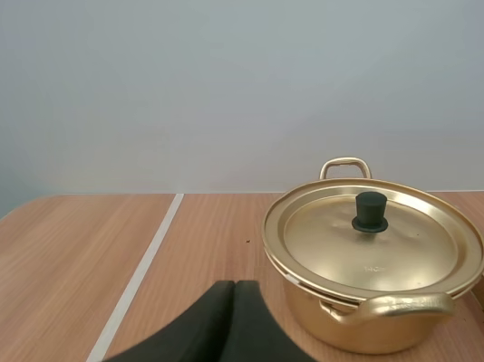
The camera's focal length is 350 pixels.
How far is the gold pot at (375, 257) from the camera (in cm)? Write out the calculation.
Real span ≈ 15.9 cm
Edge pixels: (267, 213), (453, 306)
Span in the image = √((453 − 267)² + (306 − 213)²) = 208 px
Distance from the camera = focal length × real span / span in the image = 350 × 15.9 / 208 = 26.8 cm
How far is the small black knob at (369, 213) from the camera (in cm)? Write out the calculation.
Real span ≈ 3.1 cm
Edge pixels: (369, 192), (369, 232)
Span in the image = 232 − 192 = 40 px
Distance from the camera = focal length × real span / span in the image = 350 × 3.1 / 40 = 27.1 cm
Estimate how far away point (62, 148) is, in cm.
47.0
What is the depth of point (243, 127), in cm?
44.6
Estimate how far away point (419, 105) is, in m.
0.424
